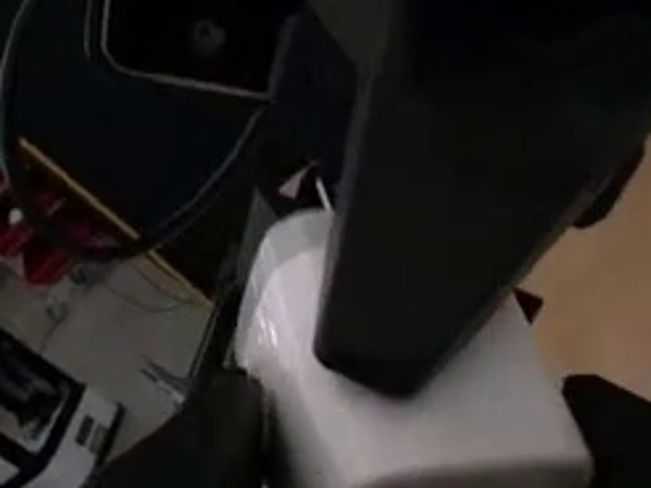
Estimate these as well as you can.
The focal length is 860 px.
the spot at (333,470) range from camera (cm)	9.0
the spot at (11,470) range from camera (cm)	337.5
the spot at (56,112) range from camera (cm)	144.5
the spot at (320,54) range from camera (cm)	18.0
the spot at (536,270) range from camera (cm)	44.9
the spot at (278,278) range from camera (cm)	10.6
